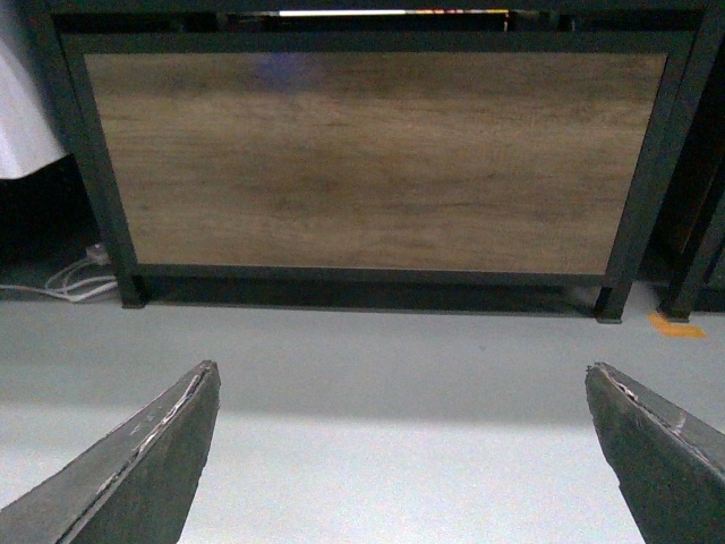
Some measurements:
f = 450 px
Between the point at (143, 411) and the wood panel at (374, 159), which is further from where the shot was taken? the wood panel at (374, 159)
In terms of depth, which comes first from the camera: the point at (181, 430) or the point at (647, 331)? the point at (181, 430)
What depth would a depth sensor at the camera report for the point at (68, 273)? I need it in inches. 46.5 inches
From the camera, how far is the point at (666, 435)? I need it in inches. 3.0 inches
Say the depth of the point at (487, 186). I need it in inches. 32.3 inches
